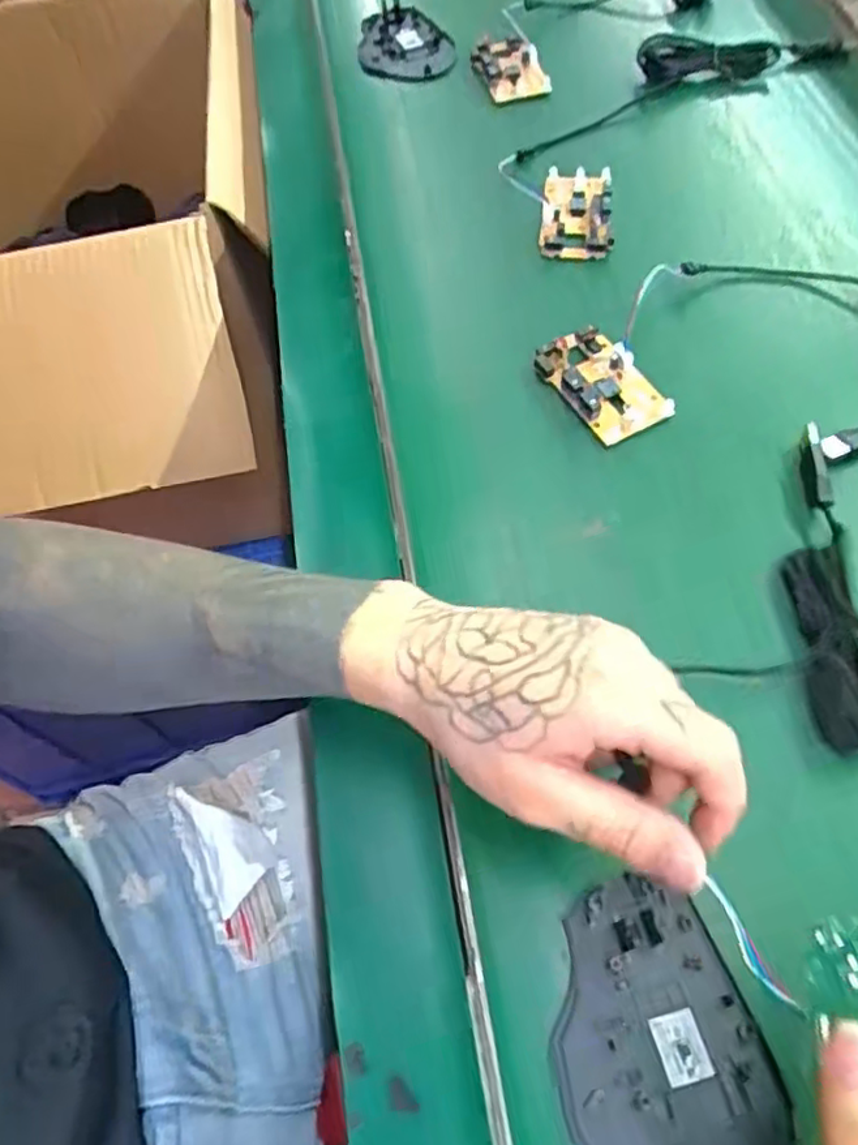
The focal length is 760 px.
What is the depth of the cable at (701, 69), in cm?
57.0
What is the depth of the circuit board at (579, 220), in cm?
49.9
